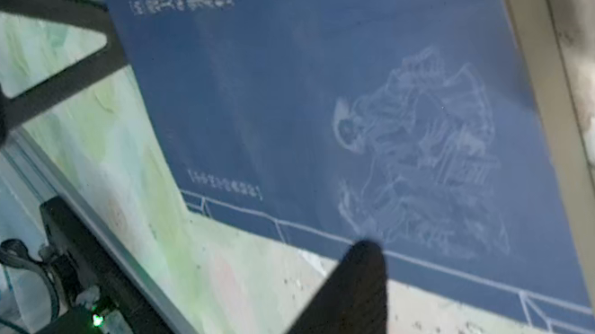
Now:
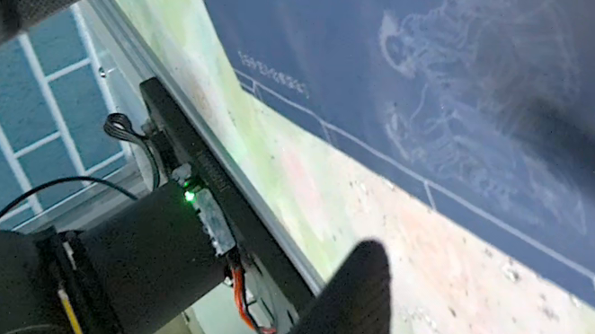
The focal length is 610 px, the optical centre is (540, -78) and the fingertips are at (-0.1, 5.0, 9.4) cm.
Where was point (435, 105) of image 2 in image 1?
[382, 173]
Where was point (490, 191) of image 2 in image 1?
[432, 240]
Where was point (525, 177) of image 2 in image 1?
[459, 217]
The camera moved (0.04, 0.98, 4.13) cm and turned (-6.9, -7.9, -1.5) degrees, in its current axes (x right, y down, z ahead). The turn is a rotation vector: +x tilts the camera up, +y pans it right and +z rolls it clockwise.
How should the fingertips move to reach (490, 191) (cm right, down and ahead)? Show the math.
Match in image 1: (432, 240)
Lens distortion: small, but non-square pixels can throw off triangulation
Depth ~ 11.4 cm
Right of the camera ~ -0.9 cm
Down from the camera ~ 4.7 cm
From the fingertips = (right, down, depth) - fingertips = (-0.9, 4.7, 11.4) - (-0.1, 5.0, 9.4) = (-0.8, -0.3, 2.0) cm
Between the fingers? no
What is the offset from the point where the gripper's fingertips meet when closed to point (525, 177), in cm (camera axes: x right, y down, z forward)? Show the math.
Match in image 1: (459, 217)
Lens distortion: small, but non-square pixels can throw off triangulation
Depth ~ 10.3 cm
Right of the camera ~ -0.3 cm
Down from the camera ~ 4.0 cm
From the fingertips = (right, down, depth) - fingertips = (-0.3, 4.0, 10.3) - (-0.1, 5.0, 9.4) = (-0.2, -1.0, 0.9) cm
Between the fingers? maybe
